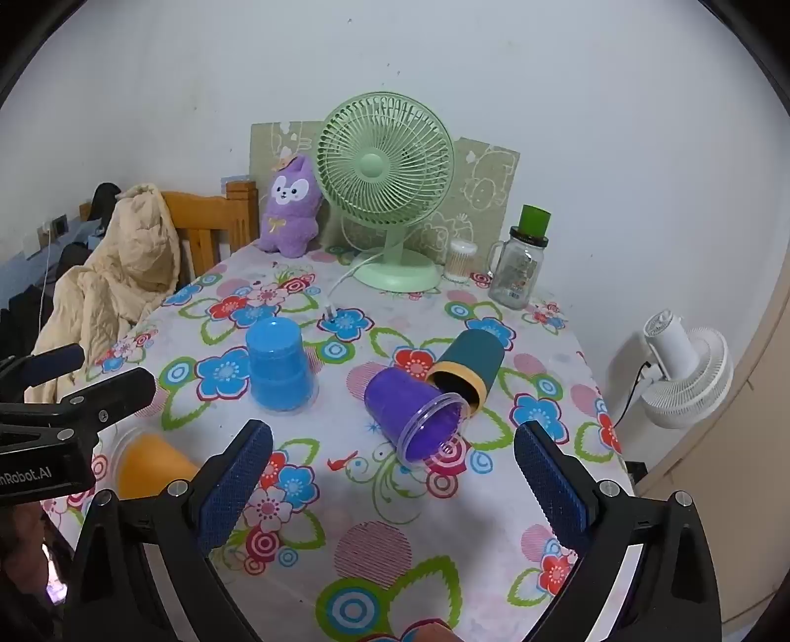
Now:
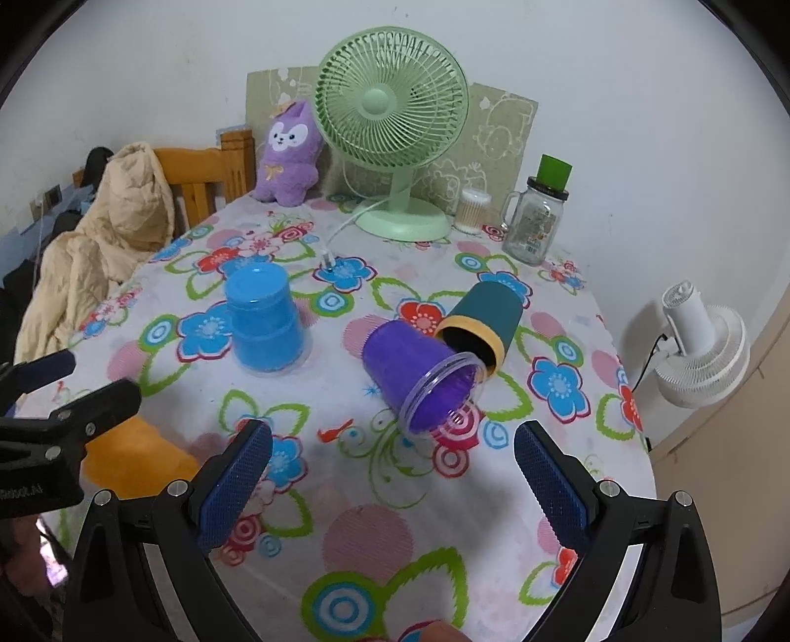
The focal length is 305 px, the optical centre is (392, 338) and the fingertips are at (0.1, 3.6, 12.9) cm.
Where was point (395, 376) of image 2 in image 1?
[392, 414]
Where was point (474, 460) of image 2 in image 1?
[462, 483]
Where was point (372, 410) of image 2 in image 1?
[373, 443]
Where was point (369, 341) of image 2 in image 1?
[370, 385]
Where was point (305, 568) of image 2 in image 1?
[319, 575]
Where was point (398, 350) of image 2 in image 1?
[395, 392]
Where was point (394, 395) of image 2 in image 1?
[392, 431]
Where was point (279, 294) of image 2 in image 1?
[294, 346]
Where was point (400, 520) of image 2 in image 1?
[400, 534]
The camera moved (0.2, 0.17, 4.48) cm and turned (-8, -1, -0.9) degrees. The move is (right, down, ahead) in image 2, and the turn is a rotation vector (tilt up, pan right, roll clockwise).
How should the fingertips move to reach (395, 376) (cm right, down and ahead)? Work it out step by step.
Match in image 1: (392, 414)
Lens distortion: small
Corrected for the turn = (392, 414) rotated by (8, 1, 0.9) degrees = (396, 370)
Shift in y = 370 − 376 = -6 px, too small to triangulate
Depth by eye ≈ 20.5 cm
Right of the camera = (x − centre x) × depth / focal length = (395 − 392) × 20.5 / 305 = 0.2 cm
Down from the camera = (y − centre y) × depth / focal length = (376 − 338) × 20.5 / 305 = 2.6 cm
Offset = (right, down, depth) − fingertips = (0.2, 2.6, 20.5) − (0.1, 3.6, 12.9) = (0.1, -1.0, 7.6) cm
Would closing now pinch that exact spot? no
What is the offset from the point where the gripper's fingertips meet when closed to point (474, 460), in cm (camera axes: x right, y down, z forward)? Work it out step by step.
Match in image 1: (462, 483)
Lens distortion: too large to triangulate
Depth by eye ≈ 21.8 cm
Right of the camera ≈ 6.4 cm
Down from the camera ≈ 9.5 cm
Offset = (right, down, depth) − fingertips = (6.4, 9.5, 21.8) − (0.1, 3.6, 12.9) = (6.3, 5.9, 8.9) cm
Would closing now pinch that exact spot? no
